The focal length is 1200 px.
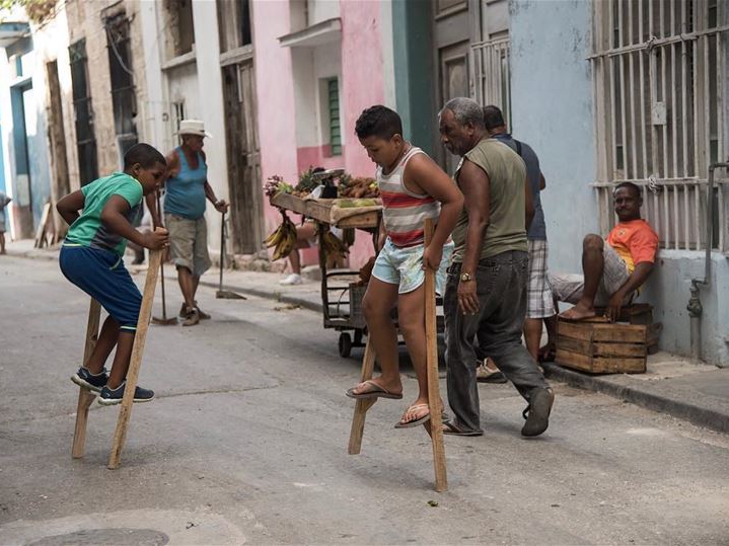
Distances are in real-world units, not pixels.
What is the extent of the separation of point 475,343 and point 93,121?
20.6 m

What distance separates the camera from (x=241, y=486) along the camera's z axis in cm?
585

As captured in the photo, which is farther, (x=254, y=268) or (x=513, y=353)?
(x=254, y=268)

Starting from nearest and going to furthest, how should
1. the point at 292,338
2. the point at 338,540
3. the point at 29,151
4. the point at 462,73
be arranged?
the point at 338,540 → the point at 292,338 → the point at 462,73 → the point at 29,151

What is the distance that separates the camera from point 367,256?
1526 centimetres

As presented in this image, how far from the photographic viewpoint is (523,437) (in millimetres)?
6879

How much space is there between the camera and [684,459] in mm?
6353

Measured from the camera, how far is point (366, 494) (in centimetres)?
566

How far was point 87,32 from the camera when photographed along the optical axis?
26302 mm

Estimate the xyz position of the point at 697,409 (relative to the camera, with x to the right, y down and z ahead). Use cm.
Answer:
(199, 82, 720)

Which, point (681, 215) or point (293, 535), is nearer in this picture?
point (293, 535)

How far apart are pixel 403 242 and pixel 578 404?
2305 mm

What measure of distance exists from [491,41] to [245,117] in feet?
24.3

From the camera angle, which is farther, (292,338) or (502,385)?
(292,338)

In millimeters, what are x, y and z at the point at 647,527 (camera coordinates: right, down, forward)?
(1201, 1080, 5105)

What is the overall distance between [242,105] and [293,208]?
9.47m

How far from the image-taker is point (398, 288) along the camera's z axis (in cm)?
626

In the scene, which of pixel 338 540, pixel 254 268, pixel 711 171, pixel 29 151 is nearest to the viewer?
pixel 338 540

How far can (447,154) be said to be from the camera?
13903 mm

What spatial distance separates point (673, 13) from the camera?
8778mm

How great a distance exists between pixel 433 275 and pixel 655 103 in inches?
157

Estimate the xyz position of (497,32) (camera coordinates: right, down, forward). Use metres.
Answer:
(1.36, -2.46, 12.30)

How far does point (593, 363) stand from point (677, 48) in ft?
7.95
